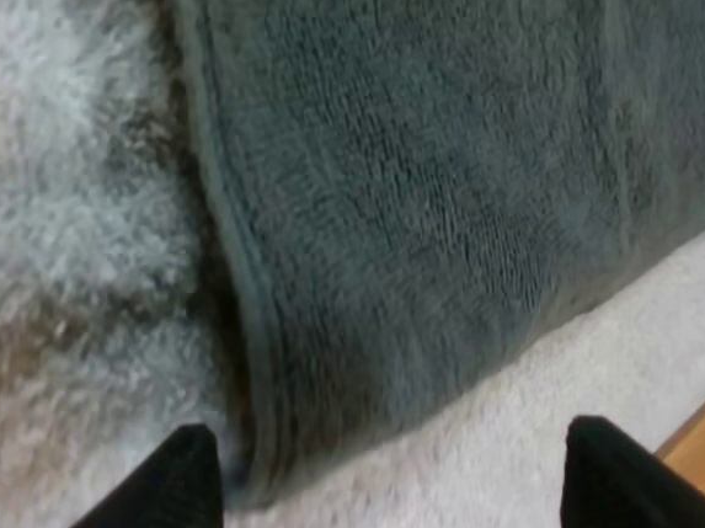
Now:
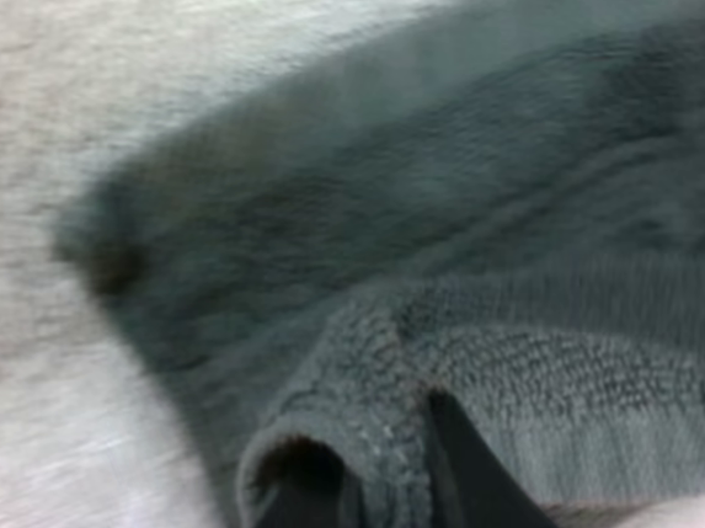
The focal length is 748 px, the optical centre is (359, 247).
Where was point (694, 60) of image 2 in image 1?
out of view
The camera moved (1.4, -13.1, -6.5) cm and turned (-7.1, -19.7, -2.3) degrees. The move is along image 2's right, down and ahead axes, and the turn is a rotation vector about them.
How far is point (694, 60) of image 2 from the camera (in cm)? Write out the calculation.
Match in image 1: out of view, so can't triangulate
Depth by eye: about 13.6 cm
